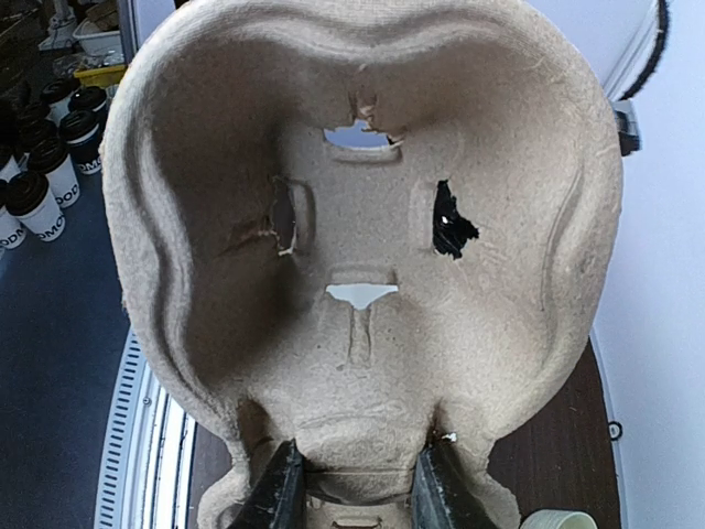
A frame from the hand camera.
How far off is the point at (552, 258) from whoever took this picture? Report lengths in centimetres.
7.0 cm
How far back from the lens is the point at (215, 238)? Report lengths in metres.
0.080 m
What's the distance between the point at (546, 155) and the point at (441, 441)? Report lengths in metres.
0.072 m
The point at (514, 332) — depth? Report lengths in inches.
3.4 in
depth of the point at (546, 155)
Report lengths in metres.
0.069 m
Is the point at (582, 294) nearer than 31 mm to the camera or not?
no
